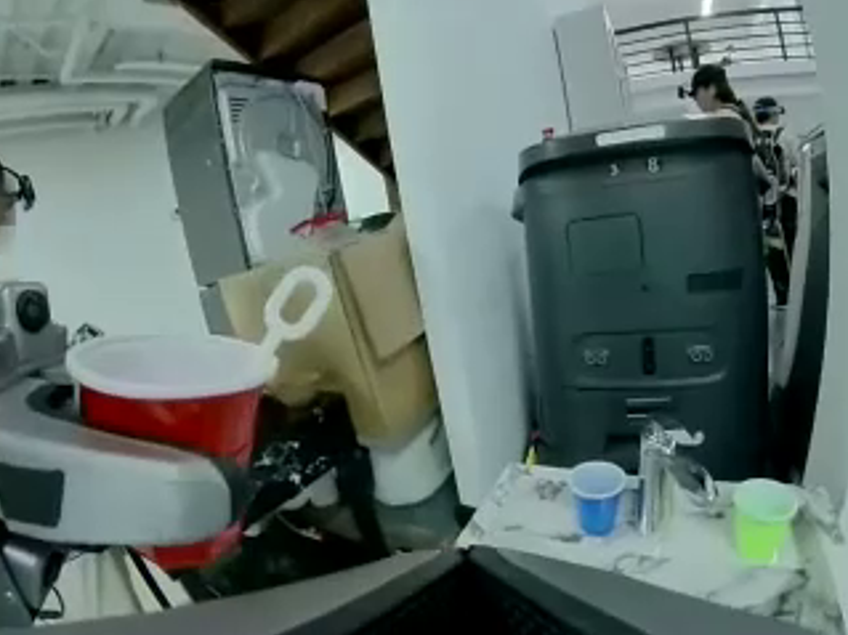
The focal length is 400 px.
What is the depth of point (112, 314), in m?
2.297
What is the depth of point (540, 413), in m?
1.088
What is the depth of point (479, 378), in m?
1.054
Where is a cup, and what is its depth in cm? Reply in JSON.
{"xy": [596, 482], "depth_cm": 49.3}
